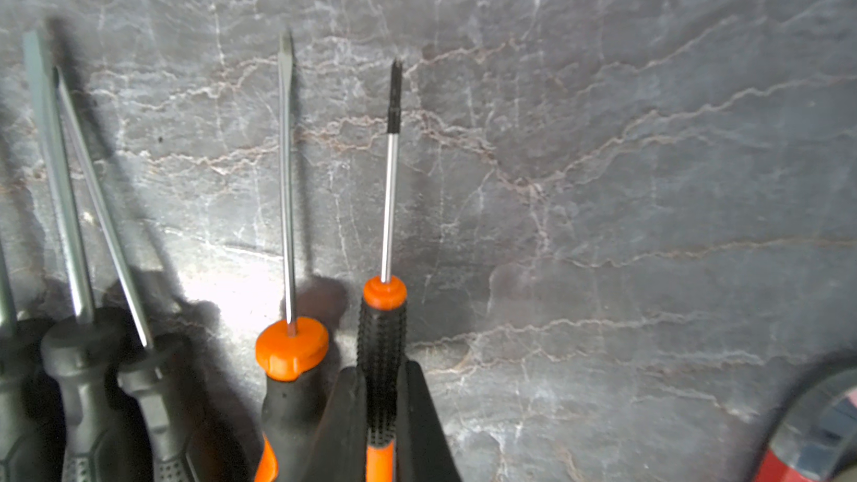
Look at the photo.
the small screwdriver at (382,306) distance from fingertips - 3cm.
